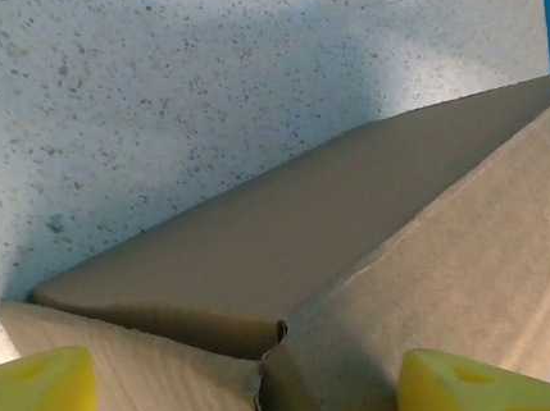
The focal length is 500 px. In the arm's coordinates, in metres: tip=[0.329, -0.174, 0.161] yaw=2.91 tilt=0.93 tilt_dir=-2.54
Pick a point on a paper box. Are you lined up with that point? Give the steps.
Paper box: at (248, 328)
Where the gripper would land, going straight down: (245, 373)
Offset right in the picture ≈ 0.001 m
Offset up in the picture ≈ 0.008 m
Picture right, in the arm's axes = (cos(yaw), sin(yaw)) = (cos(2.91), sin(2.91)) = (-0.973, 0.230)
Picture up, in the arm's axes = (-sin(yaw), cos(yaw)) = (-0.230, -0.973)
Move = offset right · picture right + offset up · picture up = 0.001 · (-0.973, 0.230) + 0.008 · (-0.230, -0.973) = (-0.003, -0.008) m
Goal = tip + move = (0.329, -0.174) + (-0.003, -0.008) = (0.326, -0.182) m
Length of the move = √((-0.003)² + (-0.008)²) = 0.009 m
Lined up (within 0.02 m)? 0.009 < 0.02, so yes
